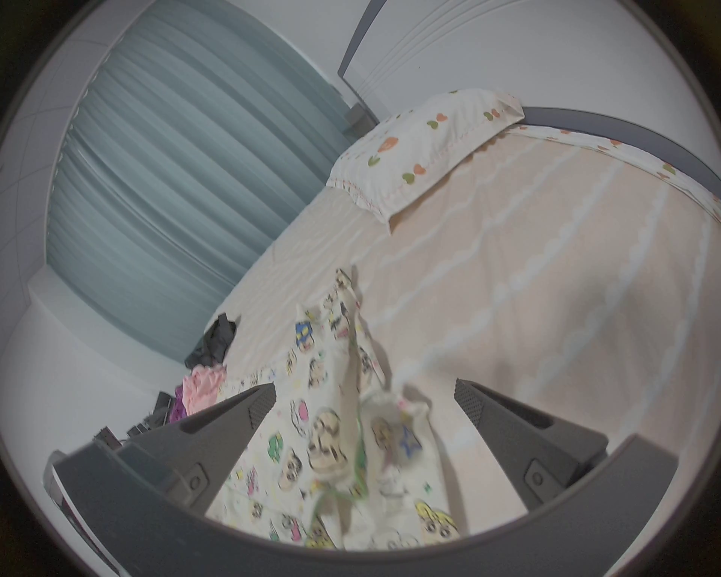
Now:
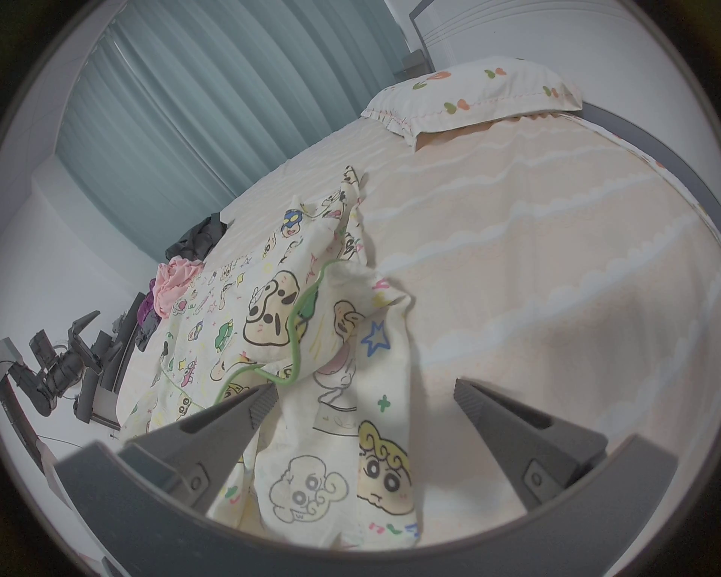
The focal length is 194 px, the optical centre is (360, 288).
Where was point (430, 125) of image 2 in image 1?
[396, 204]
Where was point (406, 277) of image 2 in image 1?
[419, 382]
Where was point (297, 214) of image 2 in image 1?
[307, 326]
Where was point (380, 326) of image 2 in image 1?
[411, 431]
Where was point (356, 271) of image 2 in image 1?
[381, 400]
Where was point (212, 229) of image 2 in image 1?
[223, 331]
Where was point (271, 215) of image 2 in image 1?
[278, 315]
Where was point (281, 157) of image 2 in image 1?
[265, 239]
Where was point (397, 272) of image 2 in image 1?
[411, 379]
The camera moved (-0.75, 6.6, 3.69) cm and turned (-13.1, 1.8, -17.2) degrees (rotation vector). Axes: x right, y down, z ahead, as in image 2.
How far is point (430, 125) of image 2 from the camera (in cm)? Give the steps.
In image 1: (396, 204)
Lens distortion: too large to triangulate
Depth: about 23.2 cm
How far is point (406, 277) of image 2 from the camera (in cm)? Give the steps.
In image 1: (419, 382)
Lens distortion: too large to triangulate
Depth: about 13.9 cm
